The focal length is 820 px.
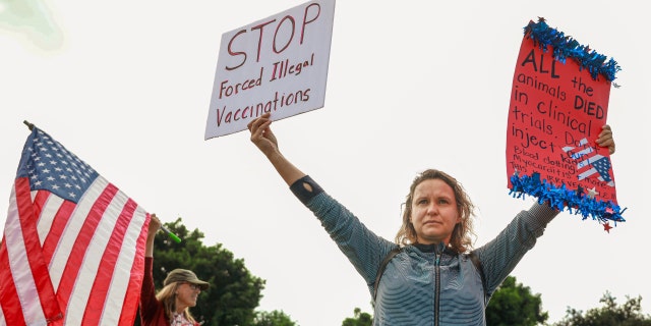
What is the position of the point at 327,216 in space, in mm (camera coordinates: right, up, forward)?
(5, -192, 2949)

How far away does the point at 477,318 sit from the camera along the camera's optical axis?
2.76 meters

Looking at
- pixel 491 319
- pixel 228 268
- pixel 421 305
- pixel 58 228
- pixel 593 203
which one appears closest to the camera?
pixel 421 305

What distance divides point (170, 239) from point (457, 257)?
84.4 ft

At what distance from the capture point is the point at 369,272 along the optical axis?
2971mm

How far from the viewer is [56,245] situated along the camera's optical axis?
5.31 meters

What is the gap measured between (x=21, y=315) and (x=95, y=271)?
0.75 m

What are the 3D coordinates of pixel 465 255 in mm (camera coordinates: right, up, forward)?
(509, -335, 2988)

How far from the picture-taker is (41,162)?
573 centimetres

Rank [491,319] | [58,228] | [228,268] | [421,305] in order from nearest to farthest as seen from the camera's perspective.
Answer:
[421,305]
[58,228]
[228,268]
[491,319]

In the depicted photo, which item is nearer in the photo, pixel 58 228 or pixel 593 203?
pixel 593 203

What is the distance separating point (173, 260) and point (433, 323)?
2450cm

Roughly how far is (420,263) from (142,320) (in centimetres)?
349

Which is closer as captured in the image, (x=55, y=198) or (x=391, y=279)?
(x=391, y=279)

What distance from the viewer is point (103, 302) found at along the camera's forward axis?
5.32 meters

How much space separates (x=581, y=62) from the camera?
367 cm

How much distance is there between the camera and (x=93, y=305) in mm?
5250

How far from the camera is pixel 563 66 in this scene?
11.9ft

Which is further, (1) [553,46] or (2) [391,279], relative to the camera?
(1) [553,46]

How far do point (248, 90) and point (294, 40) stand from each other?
331 mm

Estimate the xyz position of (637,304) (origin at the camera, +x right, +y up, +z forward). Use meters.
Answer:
(14.04, -6.35, 37.00)

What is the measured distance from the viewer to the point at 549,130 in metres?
3.44

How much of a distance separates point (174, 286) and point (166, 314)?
8.5 inches
